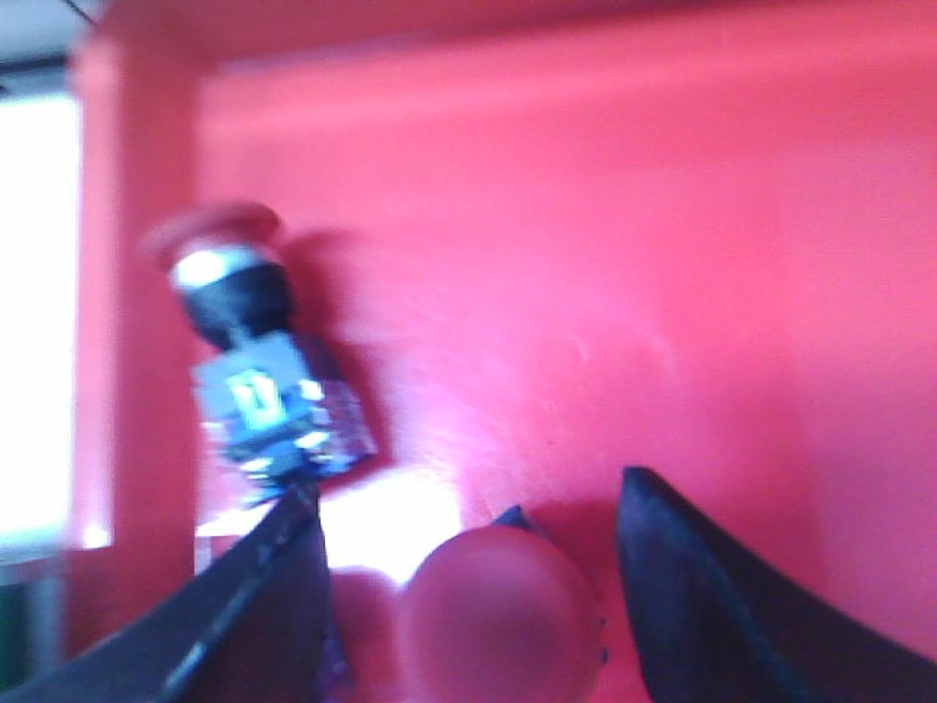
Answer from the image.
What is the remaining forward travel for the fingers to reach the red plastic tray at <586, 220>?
Looks like 12.0 centimetres.

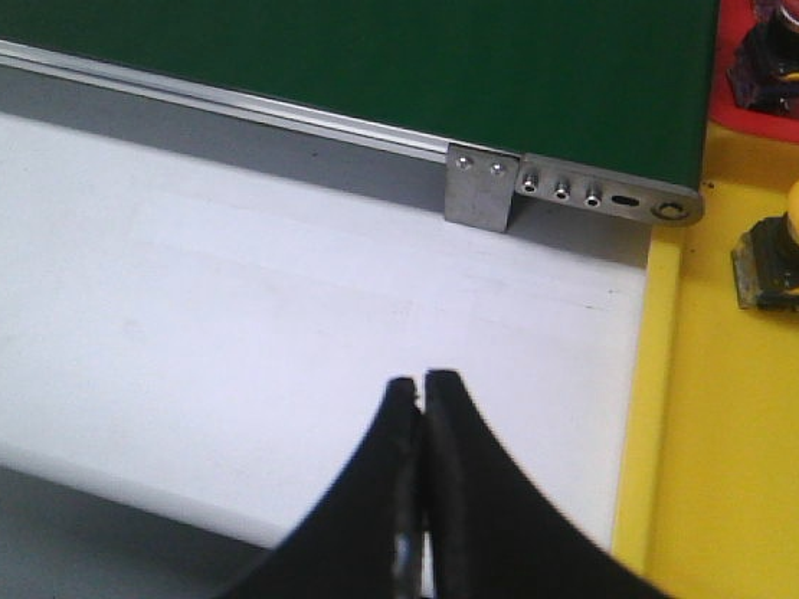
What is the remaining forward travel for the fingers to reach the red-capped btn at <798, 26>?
Looks like 26.5 centimetres.

